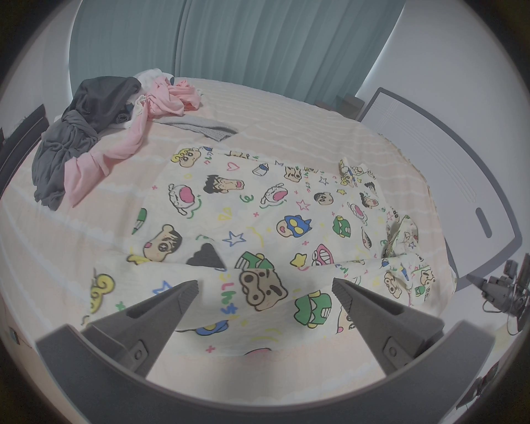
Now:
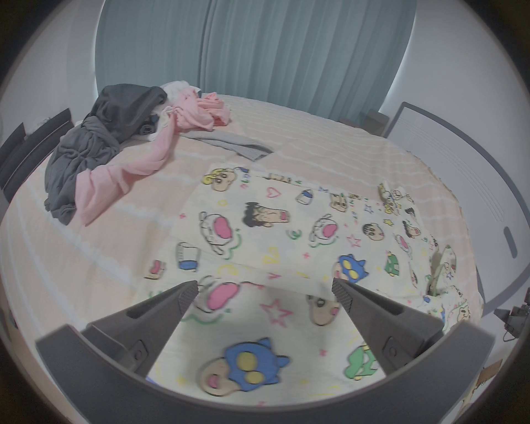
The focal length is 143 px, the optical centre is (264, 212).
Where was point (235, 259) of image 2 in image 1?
[195, 217]
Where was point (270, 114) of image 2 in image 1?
[242, 98]
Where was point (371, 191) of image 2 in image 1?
[331, 166]
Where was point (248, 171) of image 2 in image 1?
[211, 149]
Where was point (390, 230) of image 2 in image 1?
[343, 199]
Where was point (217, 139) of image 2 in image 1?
[186, 123]
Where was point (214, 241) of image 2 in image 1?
[179, 205]
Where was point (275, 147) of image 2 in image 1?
[240, 129]
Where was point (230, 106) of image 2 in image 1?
[202, 91]
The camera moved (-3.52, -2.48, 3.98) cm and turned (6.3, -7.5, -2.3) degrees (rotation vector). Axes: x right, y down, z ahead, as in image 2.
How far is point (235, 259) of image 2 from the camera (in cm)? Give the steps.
Match in image 1: (195, 217)
Lens distortion: small
Corrected for the turn = (195, 217) rotated by (-6.3, 7.5, 2.3) degrees = (216, 230)
Parallax in y = 230 - 259 = -29 px
Pixels from centre = 230 - 212 = 18 px
Depth = (focal length × move down - pixels from centre × move ahead) / parallax = (143 × (-2.48) - 18 × 3.98) / (-29) = (-354.64 - 71.64) / (-29) = -426.28 / (-29) = 14.7 cm
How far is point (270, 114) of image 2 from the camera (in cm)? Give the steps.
Match in image 1: (242, 98)
Lens distortion: too large to triangulate
Depth by eye ≈ 59.7 cm
